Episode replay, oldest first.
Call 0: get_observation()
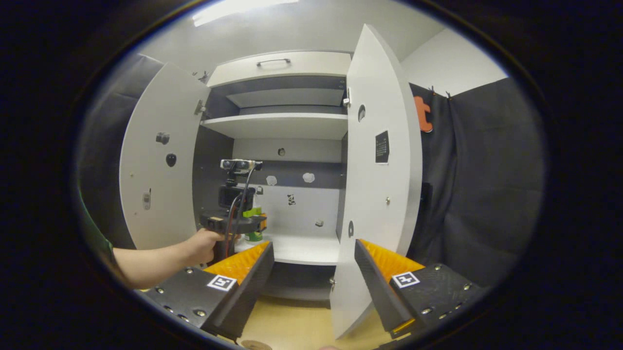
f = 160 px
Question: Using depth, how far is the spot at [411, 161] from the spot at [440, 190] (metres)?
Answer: 0.929 m

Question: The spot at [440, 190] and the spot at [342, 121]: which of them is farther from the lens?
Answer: the spot at [440, 190]

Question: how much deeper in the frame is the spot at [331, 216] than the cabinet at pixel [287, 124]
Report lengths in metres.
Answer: 0.195 m

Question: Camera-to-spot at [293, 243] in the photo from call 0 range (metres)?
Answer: 0.535 m

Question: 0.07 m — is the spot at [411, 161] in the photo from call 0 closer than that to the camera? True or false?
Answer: false

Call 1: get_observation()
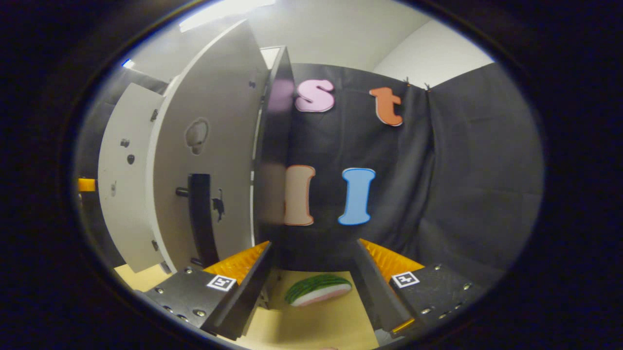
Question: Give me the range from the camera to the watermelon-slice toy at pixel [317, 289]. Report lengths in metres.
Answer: 0.498 m

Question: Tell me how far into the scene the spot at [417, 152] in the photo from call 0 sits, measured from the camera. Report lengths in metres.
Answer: 0.115 m

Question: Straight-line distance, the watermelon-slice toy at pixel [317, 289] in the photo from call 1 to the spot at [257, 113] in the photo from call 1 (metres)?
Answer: 0.742 m

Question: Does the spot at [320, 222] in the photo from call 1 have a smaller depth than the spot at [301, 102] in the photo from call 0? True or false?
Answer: false

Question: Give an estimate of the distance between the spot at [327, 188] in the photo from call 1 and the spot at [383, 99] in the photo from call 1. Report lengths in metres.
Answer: 0.618 m

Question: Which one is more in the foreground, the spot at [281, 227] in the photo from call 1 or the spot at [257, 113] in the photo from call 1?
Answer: the spot at [257, 113] in the photo from call 1

